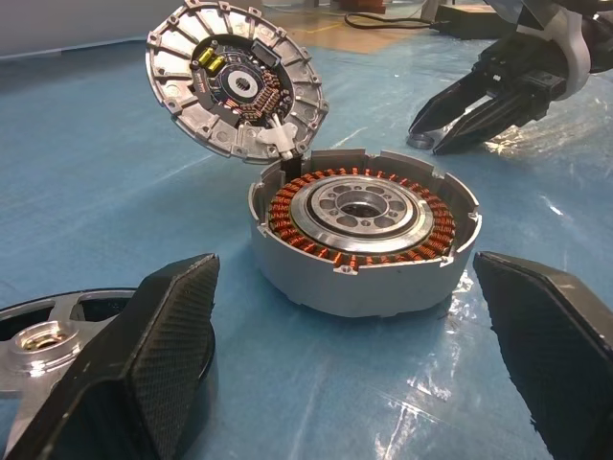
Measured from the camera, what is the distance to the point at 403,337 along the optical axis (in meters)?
0.15

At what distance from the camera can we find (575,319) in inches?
2.56

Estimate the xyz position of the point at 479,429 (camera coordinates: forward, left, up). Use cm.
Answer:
(12.0, -5.5, -6.3)

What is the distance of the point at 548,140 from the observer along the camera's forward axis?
322mm

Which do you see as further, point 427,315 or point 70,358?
point 427,315

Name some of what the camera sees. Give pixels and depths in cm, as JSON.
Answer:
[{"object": "housing", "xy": [364, 231], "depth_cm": 14.7}, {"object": "lid", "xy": [235, 80], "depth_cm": 18.8}]

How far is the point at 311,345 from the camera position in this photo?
0.14 meters

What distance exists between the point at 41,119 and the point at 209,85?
22.7 cm

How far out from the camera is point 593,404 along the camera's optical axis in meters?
0.06

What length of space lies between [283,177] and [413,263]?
8.3 cm

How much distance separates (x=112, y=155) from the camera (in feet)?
0.86

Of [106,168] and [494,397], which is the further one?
[106,168]

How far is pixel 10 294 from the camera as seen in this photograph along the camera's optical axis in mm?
155

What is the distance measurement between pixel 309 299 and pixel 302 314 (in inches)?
0.77

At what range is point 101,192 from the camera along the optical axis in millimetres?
223

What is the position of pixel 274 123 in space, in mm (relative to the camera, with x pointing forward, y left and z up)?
(187, 17, 55)

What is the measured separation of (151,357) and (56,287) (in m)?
0.13

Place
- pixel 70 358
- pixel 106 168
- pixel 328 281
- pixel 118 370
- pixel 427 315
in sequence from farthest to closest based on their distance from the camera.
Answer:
pixel 106 168, pixel 427 315, pixel 328 281, pixel 70 358, pixel 118 370
